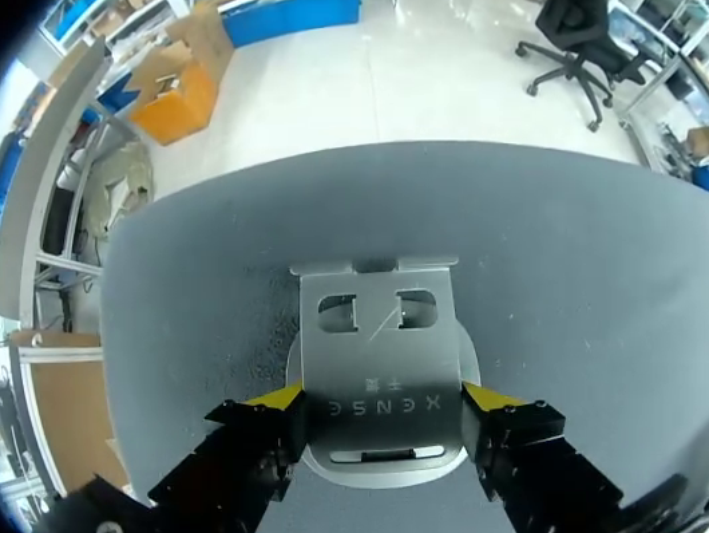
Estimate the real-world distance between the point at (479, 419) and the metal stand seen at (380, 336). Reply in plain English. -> About 47 millimetres apart.
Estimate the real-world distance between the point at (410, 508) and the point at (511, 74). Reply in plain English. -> About 1667 millimetres apart.
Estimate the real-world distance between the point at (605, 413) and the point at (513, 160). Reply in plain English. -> About 171 millimetres apart.
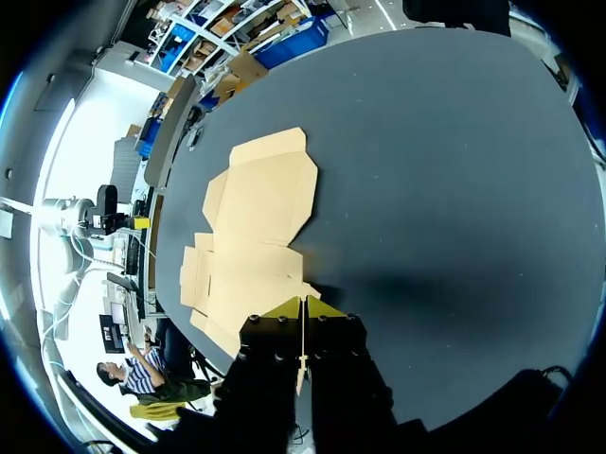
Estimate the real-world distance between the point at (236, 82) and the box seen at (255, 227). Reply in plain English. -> About 2049 millimetres apart.
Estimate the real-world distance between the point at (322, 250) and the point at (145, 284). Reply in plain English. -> About 1428 millimetres apart.
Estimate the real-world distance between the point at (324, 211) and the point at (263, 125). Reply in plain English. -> About 231 millimetres apart.
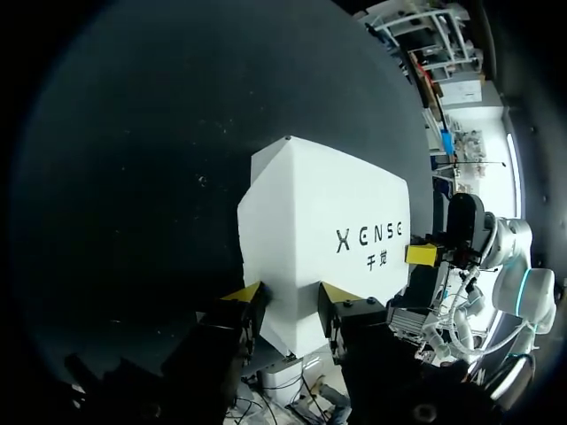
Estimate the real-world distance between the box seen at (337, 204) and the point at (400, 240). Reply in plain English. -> About 130 millimetres apart.
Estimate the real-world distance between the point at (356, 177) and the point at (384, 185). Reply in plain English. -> About 52 millimetres apart.
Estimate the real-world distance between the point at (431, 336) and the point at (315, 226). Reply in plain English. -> About 1921 millimetres apart.
